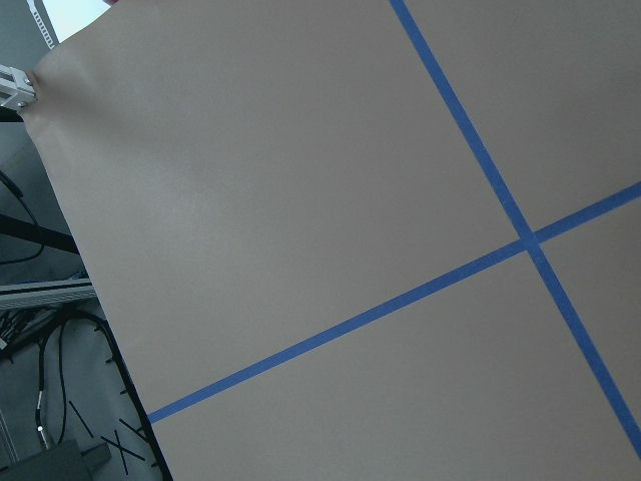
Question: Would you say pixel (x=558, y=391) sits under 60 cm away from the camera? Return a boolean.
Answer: True

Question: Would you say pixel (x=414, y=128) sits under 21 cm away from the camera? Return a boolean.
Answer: False

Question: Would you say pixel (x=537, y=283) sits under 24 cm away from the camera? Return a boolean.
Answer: False

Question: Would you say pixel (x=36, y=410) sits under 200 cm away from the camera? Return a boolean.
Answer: True

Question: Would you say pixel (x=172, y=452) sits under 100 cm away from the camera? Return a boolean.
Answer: True

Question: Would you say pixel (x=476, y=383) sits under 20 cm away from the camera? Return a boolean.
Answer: False

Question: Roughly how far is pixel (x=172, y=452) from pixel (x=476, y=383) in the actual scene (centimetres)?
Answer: 29.5 cm

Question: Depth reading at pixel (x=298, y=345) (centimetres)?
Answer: 41.7 cm

